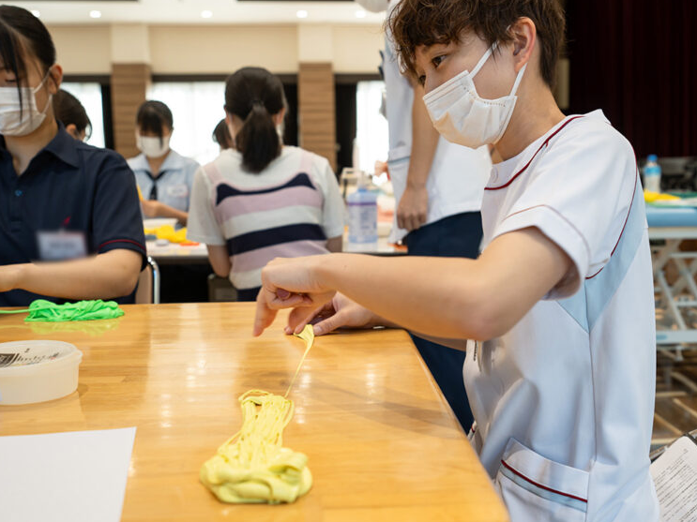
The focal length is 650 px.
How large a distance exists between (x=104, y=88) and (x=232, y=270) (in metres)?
8.41

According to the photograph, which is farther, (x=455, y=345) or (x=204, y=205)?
(x=204, y=205)

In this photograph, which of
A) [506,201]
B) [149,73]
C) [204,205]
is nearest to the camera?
[506,201]

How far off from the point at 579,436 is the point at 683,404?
252 cm

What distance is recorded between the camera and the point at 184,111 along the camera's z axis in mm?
9886

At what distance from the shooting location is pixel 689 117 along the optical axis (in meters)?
6.16

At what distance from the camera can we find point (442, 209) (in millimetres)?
1870

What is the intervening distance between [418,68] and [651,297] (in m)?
0.46

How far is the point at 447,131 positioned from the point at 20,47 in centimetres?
107

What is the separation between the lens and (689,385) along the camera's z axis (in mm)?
3231

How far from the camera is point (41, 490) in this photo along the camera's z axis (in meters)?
0.59

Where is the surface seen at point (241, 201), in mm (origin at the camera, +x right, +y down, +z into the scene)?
(-347, -195, 2111)

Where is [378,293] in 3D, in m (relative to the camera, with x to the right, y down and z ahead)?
(0.03, 0.04, 0.72)

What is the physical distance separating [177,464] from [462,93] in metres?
0.60

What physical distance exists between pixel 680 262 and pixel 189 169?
2.99m

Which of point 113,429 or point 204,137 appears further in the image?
point 204,137

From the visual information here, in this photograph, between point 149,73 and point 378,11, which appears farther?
point 149,73

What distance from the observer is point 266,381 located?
87 centimetres

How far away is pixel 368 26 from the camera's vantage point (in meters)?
9.42

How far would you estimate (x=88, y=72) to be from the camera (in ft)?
30.8

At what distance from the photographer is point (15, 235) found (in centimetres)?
154

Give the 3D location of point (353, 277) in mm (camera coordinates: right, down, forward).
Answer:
(5, 19, 745)

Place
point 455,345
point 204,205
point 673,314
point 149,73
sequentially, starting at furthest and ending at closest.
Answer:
point 149,73
point 673,314
point 204,205
point 455,345
